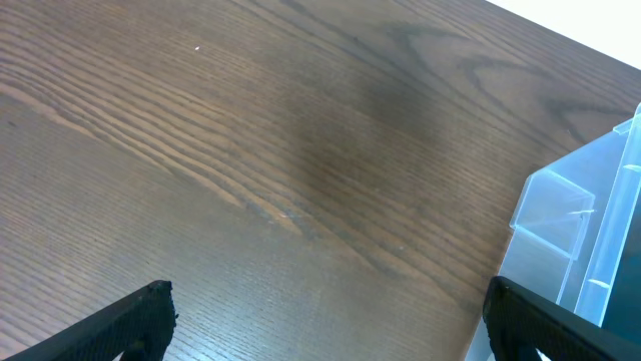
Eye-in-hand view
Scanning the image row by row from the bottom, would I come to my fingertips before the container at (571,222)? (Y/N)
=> Y.
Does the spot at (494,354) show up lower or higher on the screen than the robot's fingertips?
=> Lower.
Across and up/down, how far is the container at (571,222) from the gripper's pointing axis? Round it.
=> Right by 0.26 m; down by 0.11 m.
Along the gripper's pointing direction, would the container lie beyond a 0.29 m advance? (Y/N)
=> N.
